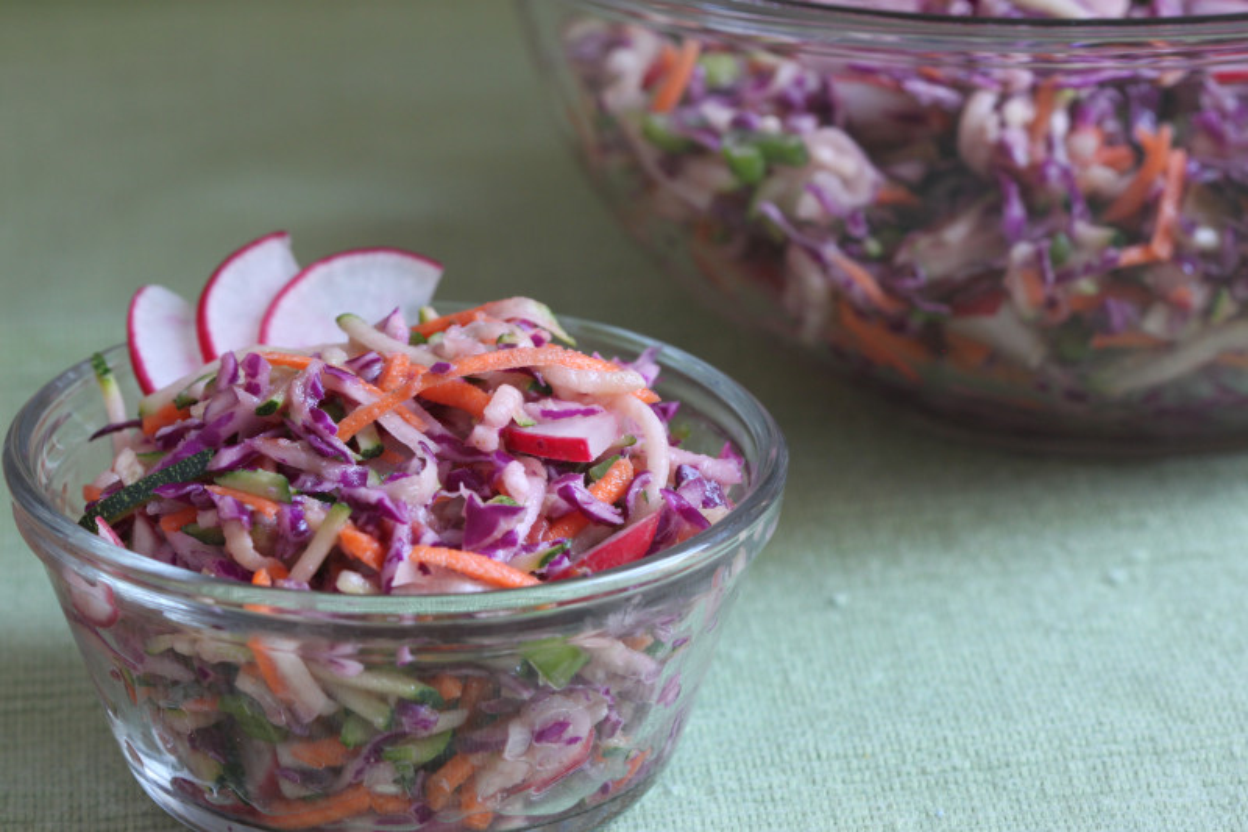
[request] Find the distance between the shredded carrot at [475, 369] and the camera. (Unit: millimetres)
[reply] About 264 mm.
[request] Find the distance between the shredded cabbage salad at [403, 523] and the camera. (Unit: millimetres)
[reply] About 248 mm.
[request] Find the distance between the radish slice at [348, 294] and the camera. (Unit: millimetres)
[reply] About 319 mm.
